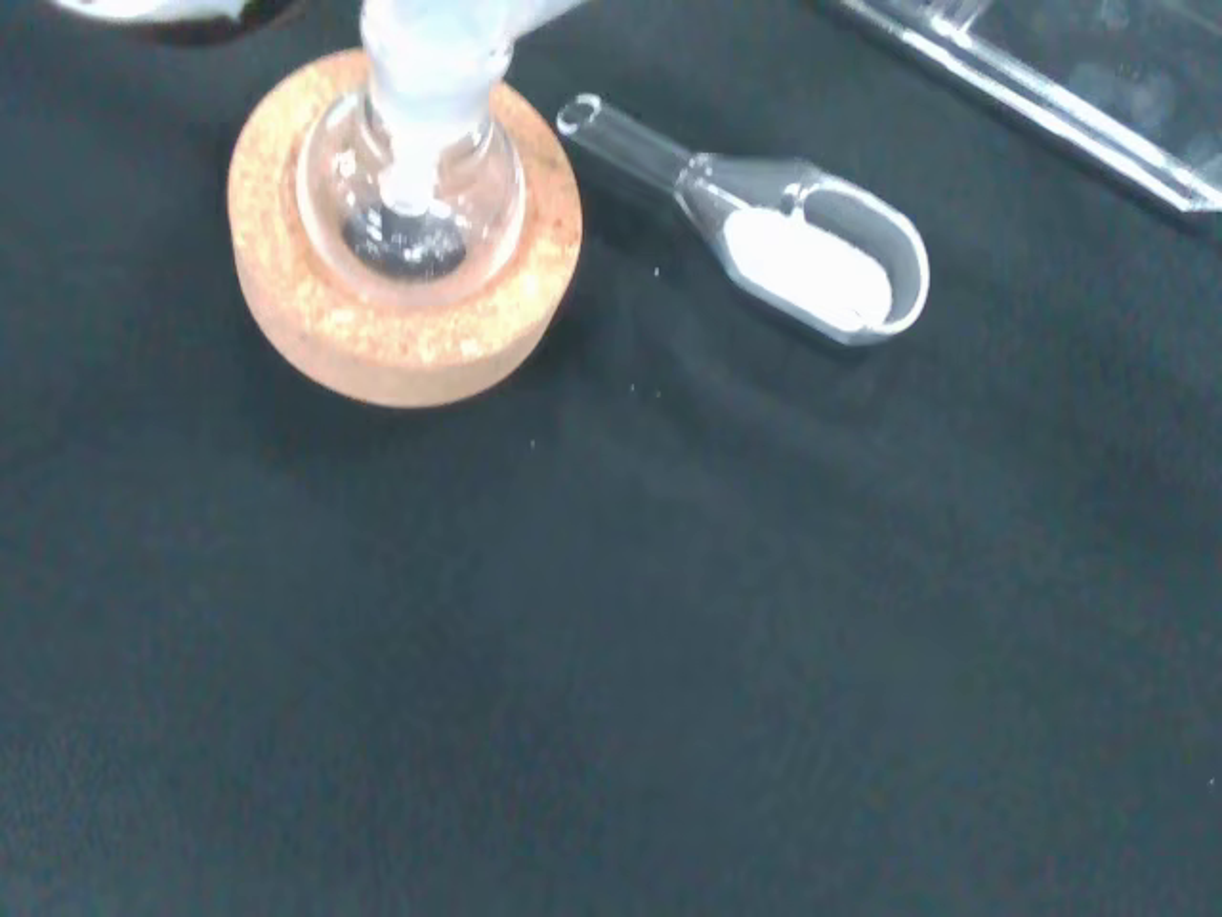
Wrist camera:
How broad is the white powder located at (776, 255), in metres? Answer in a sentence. That'd be about 0.022m.
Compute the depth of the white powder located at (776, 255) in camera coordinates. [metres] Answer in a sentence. The white powder located at (776, 255) sits about 0.309m away.
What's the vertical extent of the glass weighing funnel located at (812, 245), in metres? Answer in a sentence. Its top is 0.022m up.
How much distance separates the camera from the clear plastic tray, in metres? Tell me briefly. Around 0.371m.
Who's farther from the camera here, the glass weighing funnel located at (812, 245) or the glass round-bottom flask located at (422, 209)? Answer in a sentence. My answer is the glass weighing funnel.
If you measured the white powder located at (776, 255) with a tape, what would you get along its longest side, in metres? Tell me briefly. around 0.050m
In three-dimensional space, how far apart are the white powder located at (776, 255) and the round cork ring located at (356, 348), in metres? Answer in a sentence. That's roughly 0.117m.
